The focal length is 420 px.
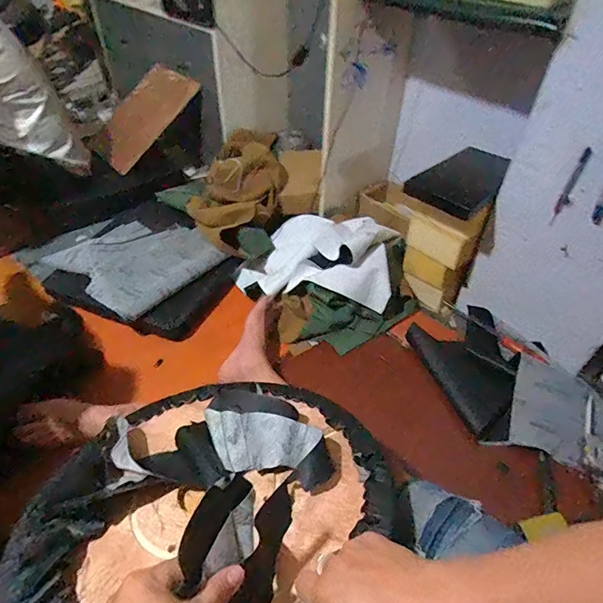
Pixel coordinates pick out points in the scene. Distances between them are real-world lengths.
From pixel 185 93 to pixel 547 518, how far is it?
1.493 m

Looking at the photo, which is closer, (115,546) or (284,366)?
(115,546)

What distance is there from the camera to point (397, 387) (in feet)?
3.177

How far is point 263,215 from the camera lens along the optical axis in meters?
1.177

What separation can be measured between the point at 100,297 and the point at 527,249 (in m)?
0.972

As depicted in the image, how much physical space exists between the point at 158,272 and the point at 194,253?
0.119 m

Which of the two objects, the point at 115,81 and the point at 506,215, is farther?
the point at 115,81

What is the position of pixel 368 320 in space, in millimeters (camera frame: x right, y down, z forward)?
(162, 46, 1013)

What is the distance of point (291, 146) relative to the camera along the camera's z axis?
4.947ft

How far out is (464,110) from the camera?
0.979 m

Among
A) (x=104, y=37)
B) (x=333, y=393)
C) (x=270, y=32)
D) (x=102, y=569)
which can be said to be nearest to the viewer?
(x=102, y=569)

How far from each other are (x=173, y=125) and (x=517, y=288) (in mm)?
1201

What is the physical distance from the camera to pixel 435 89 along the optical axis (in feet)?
3.281

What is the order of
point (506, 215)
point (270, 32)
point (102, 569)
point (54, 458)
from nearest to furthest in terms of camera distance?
point (102, 569)
point (54, 458)
point (506, 215)
point (270, 32)

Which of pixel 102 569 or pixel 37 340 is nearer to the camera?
pixel 102 569

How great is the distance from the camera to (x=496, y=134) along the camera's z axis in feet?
3.190

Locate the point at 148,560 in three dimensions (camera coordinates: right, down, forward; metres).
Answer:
(-0.178, 0.302, 0.484)

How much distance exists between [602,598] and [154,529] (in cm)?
46.1

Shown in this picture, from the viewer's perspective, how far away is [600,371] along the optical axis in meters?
0.893

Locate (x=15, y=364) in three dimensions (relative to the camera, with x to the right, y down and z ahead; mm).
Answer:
(-493, 109, 717)

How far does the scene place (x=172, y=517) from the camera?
529mm

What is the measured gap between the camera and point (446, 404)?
0.886 metres

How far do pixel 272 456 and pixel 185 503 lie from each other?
0.128m
